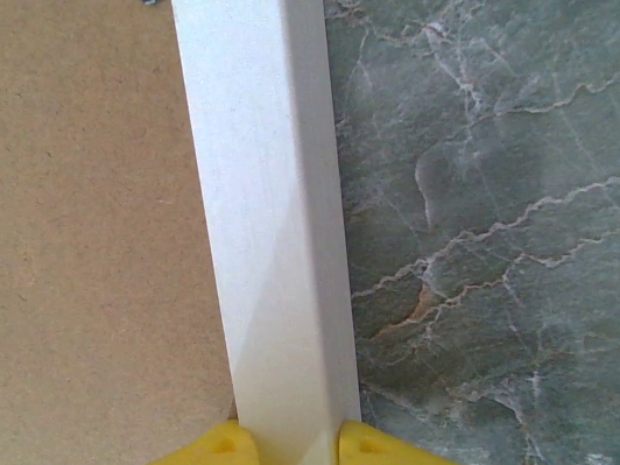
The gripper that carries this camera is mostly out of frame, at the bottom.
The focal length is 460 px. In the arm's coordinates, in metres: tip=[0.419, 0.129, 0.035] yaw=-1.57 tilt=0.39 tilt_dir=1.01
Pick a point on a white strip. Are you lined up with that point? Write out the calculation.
White strip: pixel (254, 55)
Going straight down, the gripper lands at: (306, 447)
Gap right in the picture ≈ -0.007 m
Gap up in the picture ≈ 0.074 m
Picture right, in the arm's axes = (cos(yaw), sin(yaw)) = (cos(-1.57), sin(-1.57)) = (0.001, -1.000)
Picture up, in the arm's axes = (-sin(yaw), cos(yaw)) = (1.000, 0.001)
Move = gap right * picture right + gap up * picture up = -0.007 * (0.001, -1.000) + 0.074 * (1.000, 0.001) = (0.074, 0.007) m
Target = tip + move = (0.419, 0.129) + (0.074, 0.007) = (0.493, 0.136) m
Length of the move = sqrt(0.074^2 + 0.007^2) = 0.074 m
Lined up (within 0.02 m)? 0.074 >= 0.02, so no
